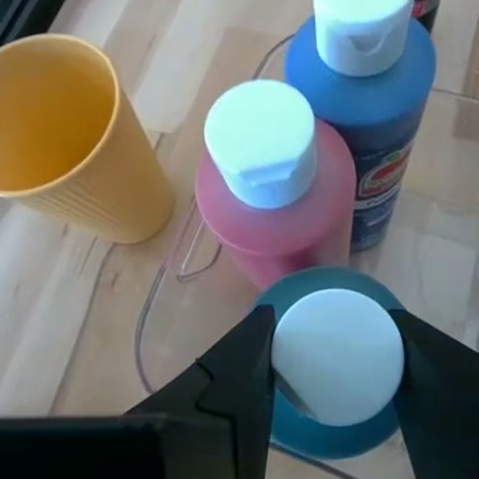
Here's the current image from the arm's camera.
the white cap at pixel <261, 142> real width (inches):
1
